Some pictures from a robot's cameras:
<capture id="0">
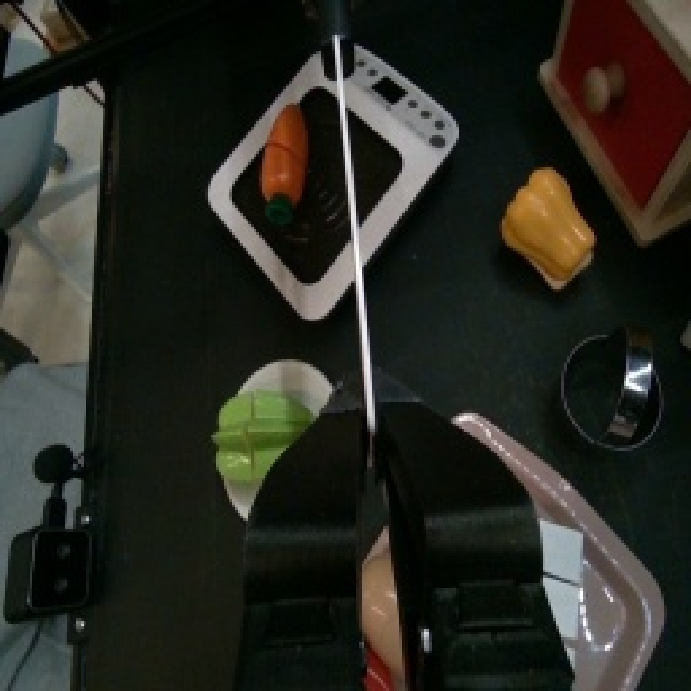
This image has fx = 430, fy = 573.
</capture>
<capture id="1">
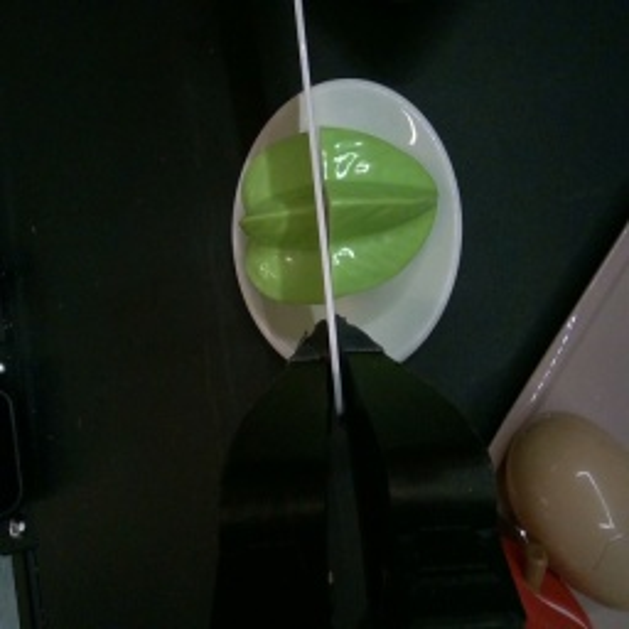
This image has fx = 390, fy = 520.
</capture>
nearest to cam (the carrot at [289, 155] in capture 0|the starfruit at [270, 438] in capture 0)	The starfruit
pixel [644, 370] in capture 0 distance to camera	10.7 inches
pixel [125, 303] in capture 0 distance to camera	16.9 inches
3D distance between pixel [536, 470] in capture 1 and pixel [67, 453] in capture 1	8.6 inches
